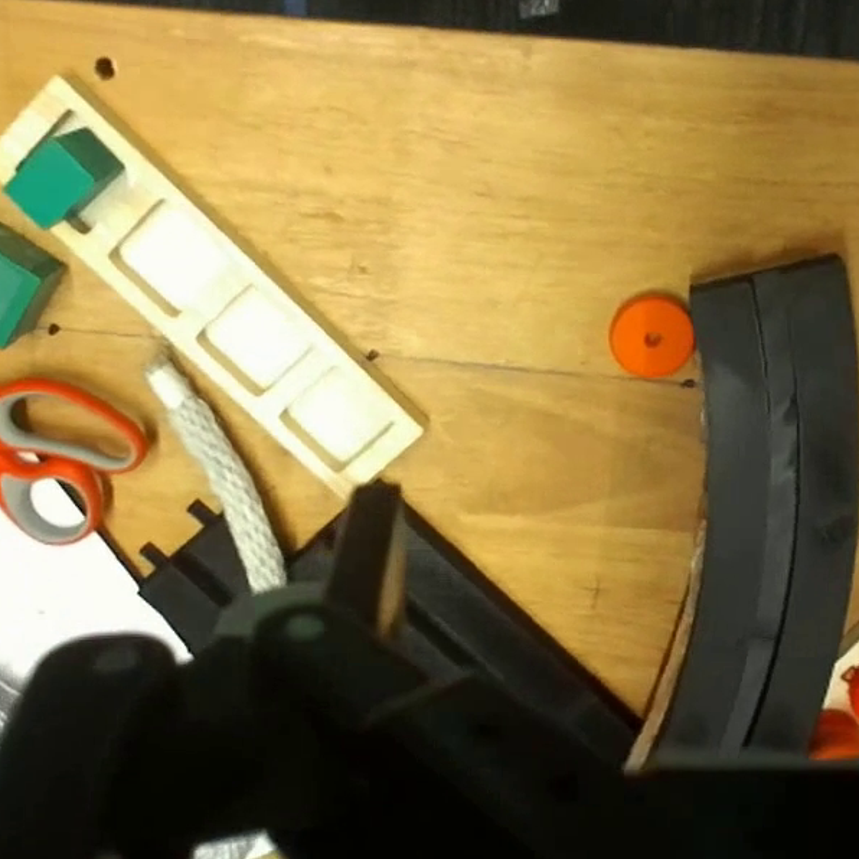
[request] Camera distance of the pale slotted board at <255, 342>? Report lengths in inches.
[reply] The depth is 19.0 in.
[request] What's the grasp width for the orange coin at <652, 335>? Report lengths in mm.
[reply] Best guess: 38 mm.
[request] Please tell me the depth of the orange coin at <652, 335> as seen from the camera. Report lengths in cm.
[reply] The orange coin at <652, 335> sits about 47.2 cm away.
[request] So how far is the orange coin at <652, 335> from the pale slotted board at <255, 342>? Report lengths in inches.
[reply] Best guess: 7.1 in.
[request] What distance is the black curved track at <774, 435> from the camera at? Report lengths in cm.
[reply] It's 45.5 cm away.
